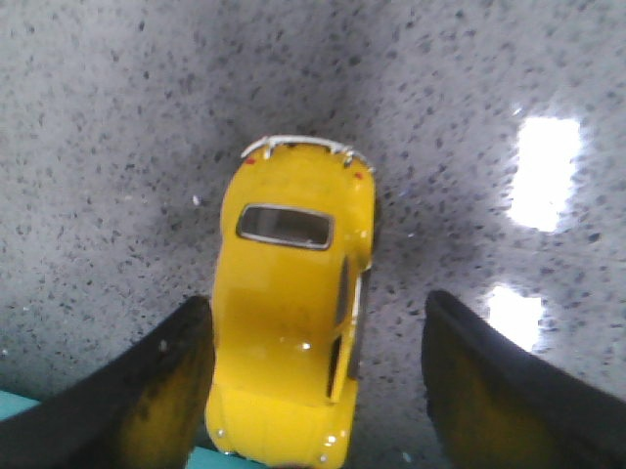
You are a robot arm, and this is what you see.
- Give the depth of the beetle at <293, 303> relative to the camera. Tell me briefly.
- Around 11.8 cm.
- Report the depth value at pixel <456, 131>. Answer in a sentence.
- It's roughly 14.4 cm from the lens.
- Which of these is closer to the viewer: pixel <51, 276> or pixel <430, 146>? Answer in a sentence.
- The closer one is pixel <430, 146>.
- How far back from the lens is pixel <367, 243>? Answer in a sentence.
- That's 12.9 cm.
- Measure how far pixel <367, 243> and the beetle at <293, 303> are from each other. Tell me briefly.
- ~2.6 cm
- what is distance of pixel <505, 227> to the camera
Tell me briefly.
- 14.6 cm, roughly.
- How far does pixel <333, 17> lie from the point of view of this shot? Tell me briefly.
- Looks like 14.7 cm.
